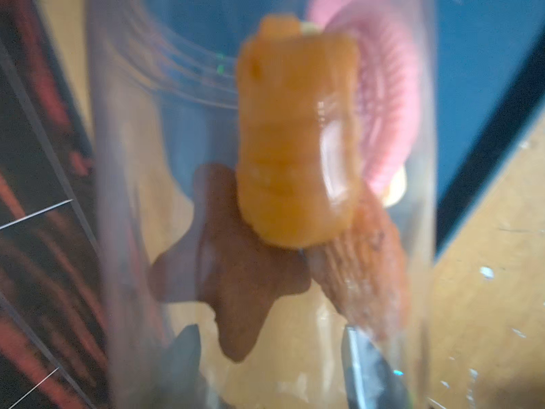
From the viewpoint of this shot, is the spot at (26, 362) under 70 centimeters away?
yes
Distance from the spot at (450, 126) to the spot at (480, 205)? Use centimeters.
roughly 4.1 centimeters
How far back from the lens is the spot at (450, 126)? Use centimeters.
roughly 10.4 centimeters
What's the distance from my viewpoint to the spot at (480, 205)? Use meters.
roughly 0.113 meters
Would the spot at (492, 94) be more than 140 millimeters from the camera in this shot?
no
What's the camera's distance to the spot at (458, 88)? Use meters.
roughly 0.098 meters
